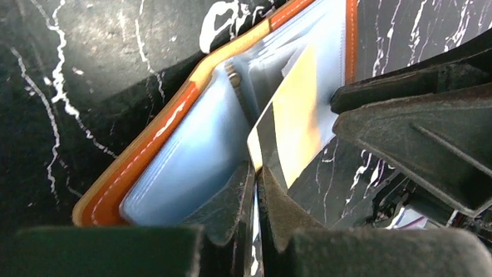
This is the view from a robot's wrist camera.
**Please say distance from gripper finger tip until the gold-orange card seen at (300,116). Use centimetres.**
I'd put it at 4 cm.

